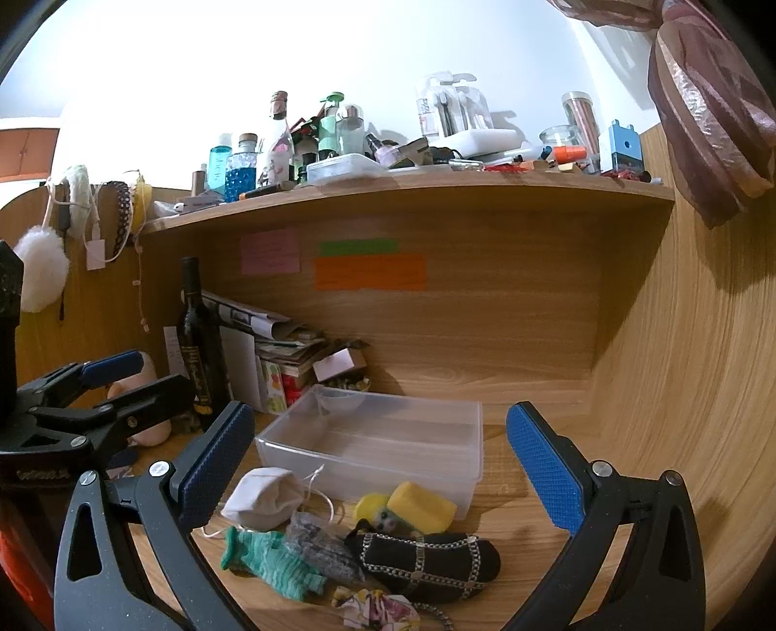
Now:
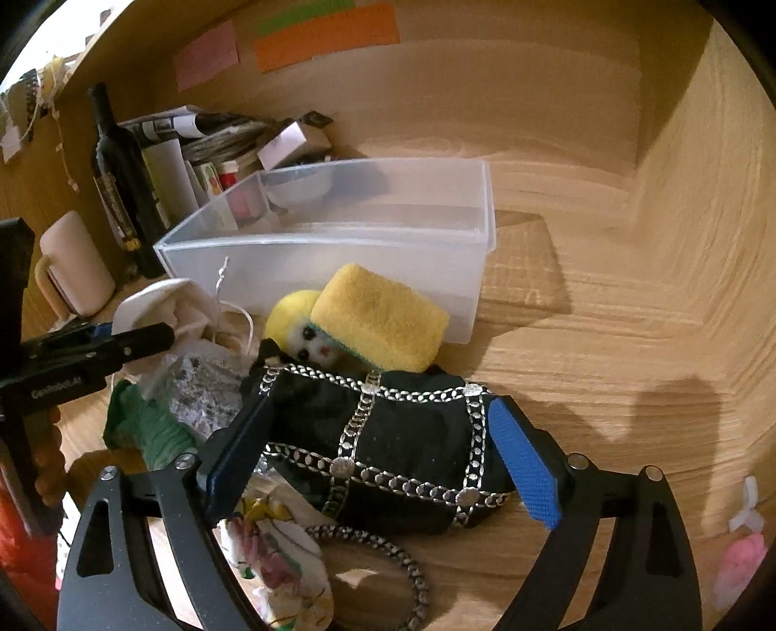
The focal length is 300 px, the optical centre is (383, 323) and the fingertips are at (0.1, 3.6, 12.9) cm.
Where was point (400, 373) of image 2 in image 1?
[434, 535]
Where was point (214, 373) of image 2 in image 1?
[329, 535]
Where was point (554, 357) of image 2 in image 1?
[512, 523]
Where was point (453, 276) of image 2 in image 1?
[460, 490]
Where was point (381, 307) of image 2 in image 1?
[423, 502]
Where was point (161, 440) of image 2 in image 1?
[290, 569]
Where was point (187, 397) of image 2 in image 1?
[317, 547]
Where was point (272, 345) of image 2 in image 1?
[365, 522]
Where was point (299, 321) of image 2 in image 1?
[379, 509]
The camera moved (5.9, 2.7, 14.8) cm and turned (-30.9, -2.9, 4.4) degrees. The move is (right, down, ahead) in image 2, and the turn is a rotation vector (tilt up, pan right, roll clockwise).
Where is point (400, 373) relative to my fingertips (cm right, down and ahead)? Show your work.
Match in image 1: (434, 535)
Lens distortion: too large to triangulate
Depth by eye ≈ 13.8 cm
Right of the camera = (x − centre x) × depth ÷ focal length = (400 − 383) × 13.8 ÷ 300 = 0.8 cm
Down from the camera = (y − centre y) × depth ÷ focal length = (373 − 323) × 13.8 ÷ 300 = 2.3 cm
From the fingertips = (right, down, depth) − fingertips = (0.8, 2.3, 13.8) − (0.1, 3.6, 12.9) = (0.7, -1.3, 0.9) cm
Between the fingers? maybe
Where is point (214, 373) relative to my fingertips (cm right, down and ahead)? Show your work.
Match in image 1: (329, 535)
Lens distortion: too large to triangulate
Depth by eye ≈ 13.5 cm
Right of the camera ≈ -8.7 cm
Down from the camera ≈ 2.6 cm
From the fingertips = (right, down, depth) − fingertips = (-8.7, 2.6, 13.5) − (0.1, 3.6, 12.9) = (-8.8, -1.0, 0.6) cm
Between the fingers? no
